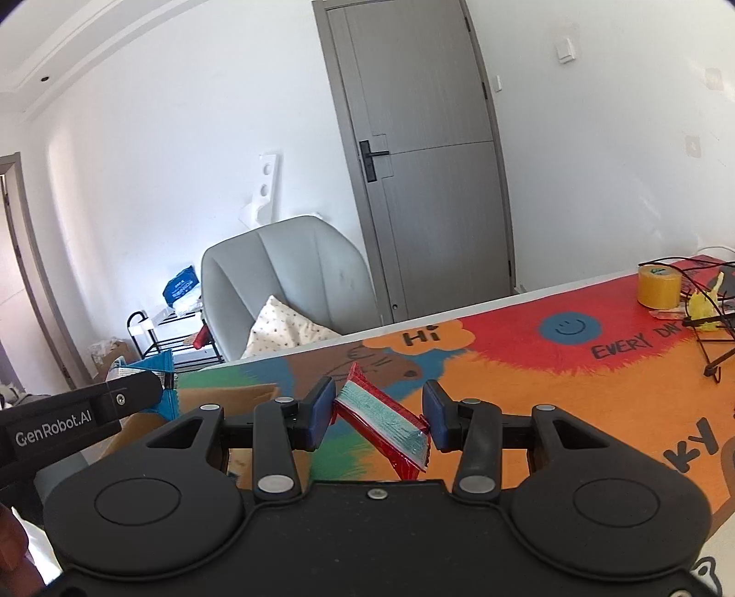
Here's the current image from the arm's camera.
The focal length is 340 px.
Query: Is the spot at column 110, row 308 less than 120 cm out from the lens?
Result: No
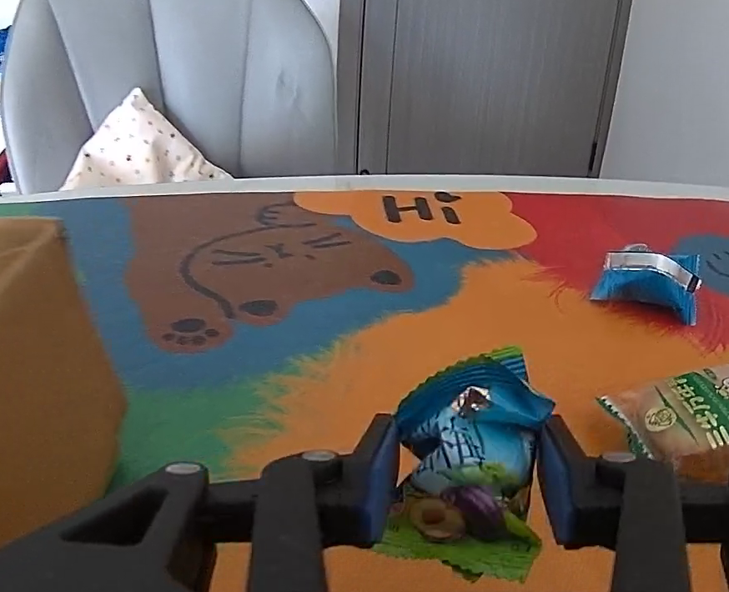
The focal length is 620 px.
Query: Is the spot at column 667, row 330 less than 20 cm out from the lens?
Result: No
